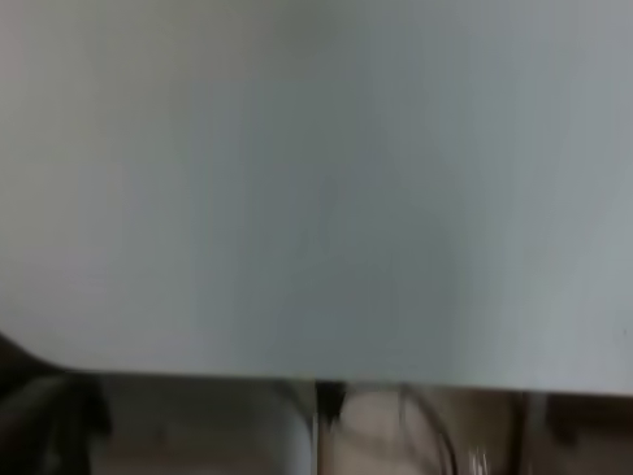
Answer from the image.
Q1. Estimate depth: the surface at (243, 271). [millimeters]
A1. 314

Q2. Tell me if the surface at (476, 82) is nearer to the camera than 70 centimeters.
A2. Yes

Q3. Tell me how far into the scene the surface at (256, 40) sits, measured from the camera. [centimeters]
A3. 29.8

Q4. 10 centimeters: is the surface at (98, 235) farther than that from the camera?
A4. Yes

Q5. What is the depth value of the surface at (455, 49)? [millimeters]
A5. 294

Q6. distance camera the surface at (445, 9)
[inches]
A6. 11.5

